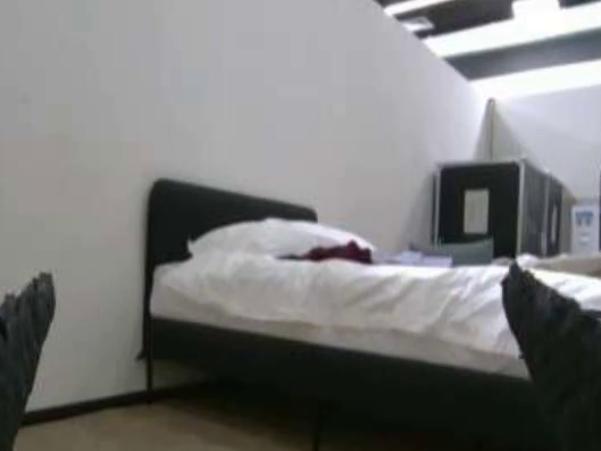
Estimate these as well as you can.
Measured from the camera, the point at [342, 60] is 4.2 meters away.
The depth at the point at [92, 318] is 2.4 meters.
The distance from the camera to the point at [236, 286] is 2.3 meters.
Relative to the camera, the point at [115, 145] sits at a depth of 2.5 meters.
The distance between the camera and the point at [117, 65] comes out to 2.6 meters.
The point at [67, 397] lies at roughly 2.3 meters from the camera.
